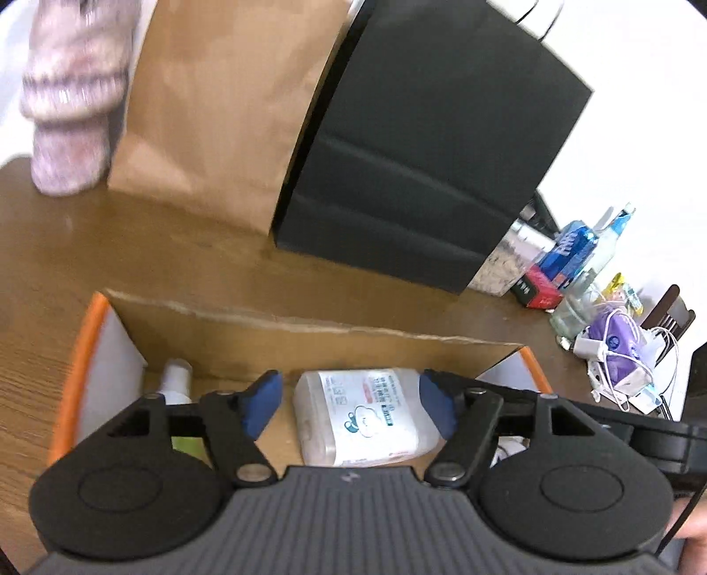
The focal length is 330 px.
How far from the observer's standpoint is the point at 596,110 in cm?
35.2

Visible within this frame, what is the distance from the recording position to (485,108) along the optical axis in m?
0.260

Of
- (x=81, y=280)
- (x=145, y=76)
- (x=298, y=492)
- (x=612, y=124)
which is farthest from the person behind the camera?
(x=612, y=124)

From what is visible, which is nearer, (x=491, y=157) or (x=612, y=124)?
(x=491, y=157)

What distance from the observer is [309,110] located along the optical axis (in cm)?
28.3

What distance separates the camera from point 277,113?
27.4 cm

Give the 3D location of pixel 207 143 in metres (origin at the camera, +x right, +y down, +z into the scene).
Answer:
(-0.146, -0.151, 0.282)

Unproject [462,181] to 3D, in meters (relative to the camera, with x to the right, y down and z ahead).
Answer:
(0.114, -0.118, 0.314)

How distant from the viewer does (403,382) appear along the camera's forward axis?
8.59 inches

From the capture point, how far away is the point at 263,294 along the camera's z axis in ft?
0.943

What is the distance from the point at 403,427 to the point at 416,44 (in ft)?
0.980

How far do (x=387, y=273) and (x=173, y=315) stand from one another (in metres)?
0.267

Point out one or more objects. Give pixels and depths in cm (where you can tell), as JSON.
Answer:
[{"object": "brown wooden table", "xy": [66, 261]}, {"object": "brown paper bag", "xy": [221, 111], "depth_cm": 26.5}, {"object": "printed label", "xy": [367, 416], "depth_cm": 19.0}, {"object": "shallow orange-rimmed cardboard box", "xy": [112, 369], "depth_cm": 13.6}, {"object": "small white bottle", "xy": [177, 381], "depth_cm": 17.2}, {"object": "black paper bag", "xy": [433, 146], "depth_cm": 28.6}]

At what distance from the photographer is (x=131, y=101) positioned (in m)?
0.250

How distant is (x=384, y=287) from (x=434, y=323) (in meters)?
0.069

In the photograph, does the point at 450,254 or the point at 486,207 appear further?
the point at 450,254

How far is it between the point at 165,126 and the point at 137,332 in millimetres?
233

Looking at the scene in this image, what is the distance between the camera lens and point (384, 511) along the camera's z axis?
0.048m
